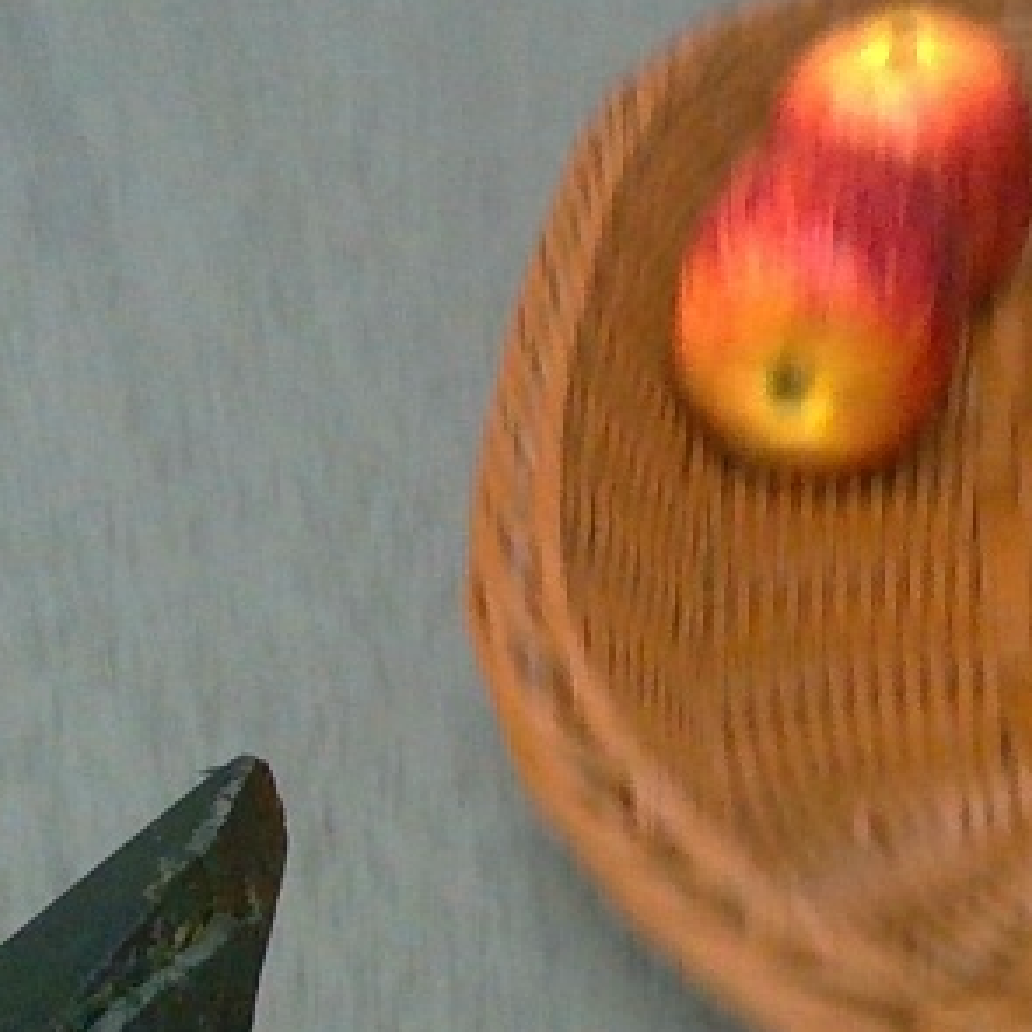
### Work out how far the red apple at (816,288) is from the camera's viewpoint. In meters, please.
Close to 0.283 m.

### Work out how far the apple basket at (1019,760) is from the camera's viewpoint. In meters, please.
Close to 0.266 m.

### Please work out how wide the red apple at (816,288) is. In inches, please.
About 2.4 in, judging by the image.

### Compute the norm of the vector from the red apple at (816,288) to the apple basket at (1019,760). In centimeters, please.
Roughly 10.1 cm.

